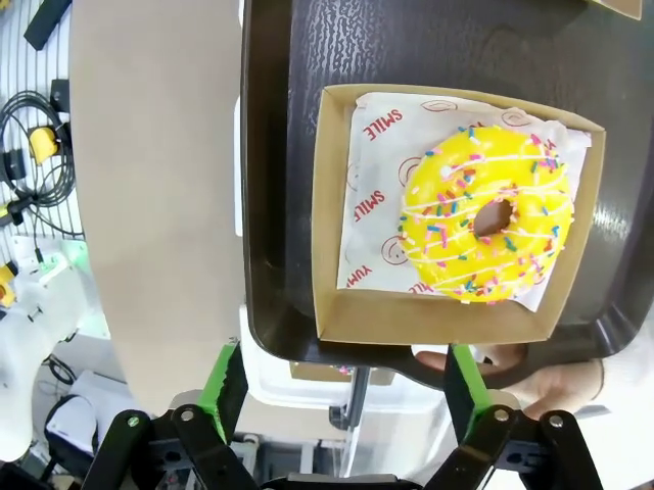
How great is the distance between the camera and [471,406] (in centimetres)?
10.0

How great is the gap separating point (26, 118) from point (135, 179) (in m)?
0.38

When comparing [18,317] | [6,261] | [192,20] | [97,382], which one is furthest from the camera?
[97,382]

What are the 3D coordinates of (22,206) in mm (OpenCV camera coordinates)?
(-593, -90, 543)

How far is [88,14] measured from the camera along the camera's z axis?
1.049 feet

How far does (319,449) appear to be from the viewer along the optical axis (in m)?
1.95

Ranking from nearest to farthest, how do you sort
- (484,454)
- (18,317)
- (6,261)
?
1. (484,454)
2. (18,317)
3. (6,261)

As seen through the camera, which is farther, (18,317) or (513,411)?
(18,317)

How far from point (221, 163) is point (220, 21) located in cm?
16.4

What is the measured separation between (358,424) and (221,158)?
1.034ft

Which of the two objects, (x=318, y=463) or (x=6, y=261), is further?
(x=318, y=463)

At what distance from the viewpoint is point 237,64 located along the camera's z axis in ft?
1.17

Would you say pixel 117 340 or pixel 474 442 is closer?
pixel 474 442

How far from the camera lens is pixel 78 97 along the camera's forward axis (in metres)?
0.37

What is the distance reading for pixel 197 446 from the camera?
82mm

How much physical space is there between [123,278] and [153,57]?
0.30 m

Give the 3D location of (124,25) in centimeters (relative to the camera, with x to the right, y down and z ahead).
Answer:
(-24.0, -26.8, 33.1)

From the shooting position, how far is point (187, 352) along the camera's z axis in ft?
1.75

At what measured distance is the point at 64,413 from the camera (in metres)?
1.46

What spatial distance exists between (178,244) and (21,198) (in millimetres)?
439

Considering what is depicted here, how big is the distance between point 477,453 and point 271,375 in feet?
1.57

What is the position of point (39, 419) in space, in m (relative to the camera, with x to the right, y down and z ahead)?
(-2.359, 1.360, 2.144)

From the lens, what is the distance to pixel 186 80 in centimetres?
36.4
